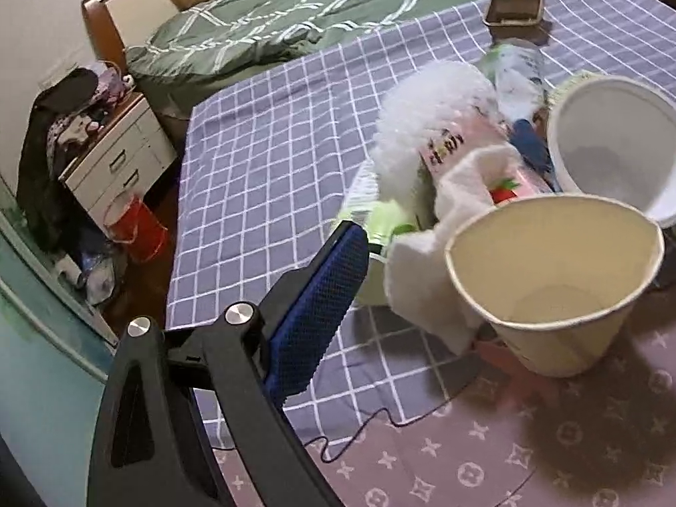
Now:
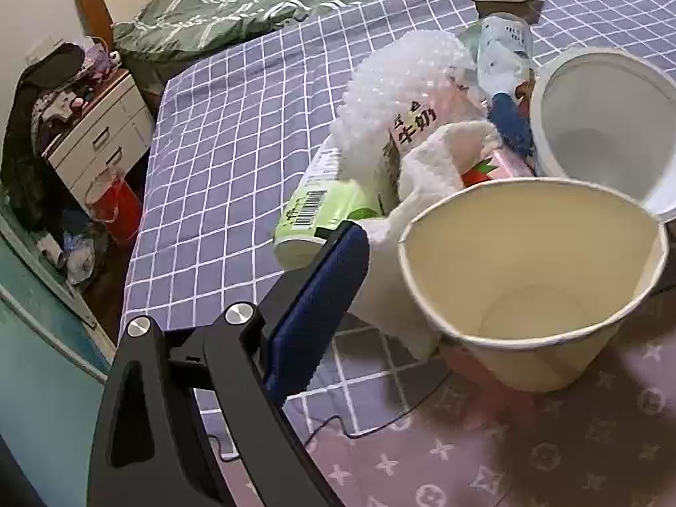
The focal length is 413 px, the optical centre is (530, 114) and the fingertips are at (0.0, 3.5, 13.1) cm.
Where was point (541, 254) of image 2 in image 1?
[560, 255]
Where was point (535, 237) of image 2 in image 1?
[555, 241]
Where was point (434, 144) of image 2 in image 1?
[466, 167]
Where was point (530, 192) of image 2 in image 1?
[551, 207]
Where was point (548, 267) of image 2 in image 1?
[566, 267]
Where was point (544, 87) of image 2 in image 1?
[559, 113]
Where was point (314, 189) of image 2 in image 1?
[358, 209]
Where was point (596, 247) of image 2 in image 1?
[605, 247]
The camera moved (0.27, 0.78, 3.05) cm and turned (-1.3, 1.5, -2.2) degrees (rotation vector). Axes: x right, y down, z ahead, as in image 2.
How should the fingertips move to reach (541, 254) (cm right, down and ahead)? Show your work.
In image 1: (560, 255)
Lens distortion: small
Corrected for the turn = (560, 255) rotated by (1.3, -1.5, 2.2) degrees = (544, 245)
Disparity in y = 245 - 254 = -9 px, too small to triangulate
Depth by eye ≈ 16.2 cm
Right of the camera ≈ 0.5 cm
Down from the camera ≈ 5.7 cm
From the fingertips = (right, down, depth) - fingertips = (0.5, 5.7, 16.2) - (0.0, 3.5, 13.1) = (0.5, 2.2, 3.1) cm
Would the fingertips close on that exact spot? no
